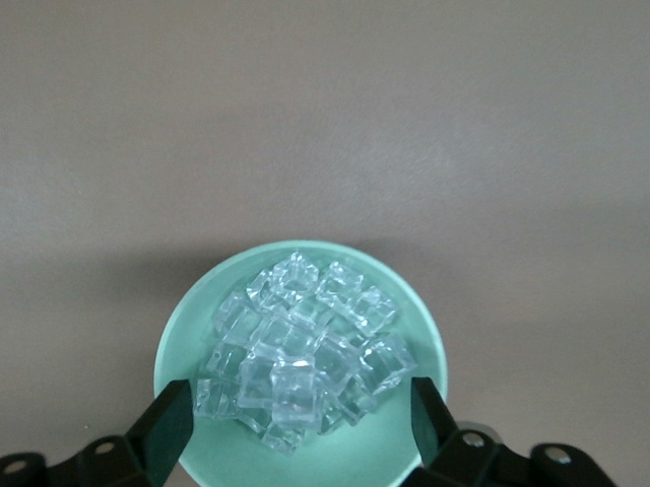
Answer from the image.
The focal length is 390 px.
depth at the spot at x=49, y=227 (cm) = 22.6
the spot at x=611, y=347 camera depth (cm) = 23.9
range to the spot at x=73, y=425 (cm) = 23.4
the spot at x=141, y=107 depth from viewpoint (cm) = 22.3
camera range to the spot at x=424, y=215 (cm) = 23.1
the spot at x=101, y=214 depth from viewpoint (cm) = 22.6
